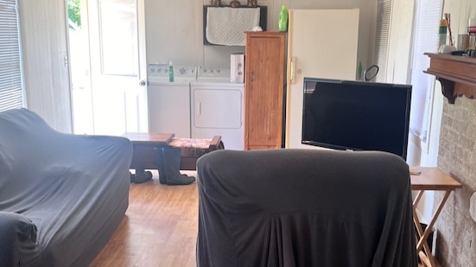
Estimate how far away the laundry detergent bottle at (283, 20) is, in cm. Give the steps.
Edges: (283, 5), (283, 32)
True size ≈ 31.5 cm
Apparent size = 32 - 5 = 27 px
Focal length ≈ 510 px
Depth = focal length × true size / apparent size = 510 × 31.5 / 27 = 595.0 cm
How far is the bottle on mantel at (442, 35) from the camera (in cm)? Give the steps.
Edges: (443, 18), (441, 47)
True size ≈ 18.1 cm
Apparent size = √((443 - 441)² + (47 - 18)²) = 29 px
Depth = focal length × true size / apparent size = 510 × 18.1 / 29 = 318.3 cm
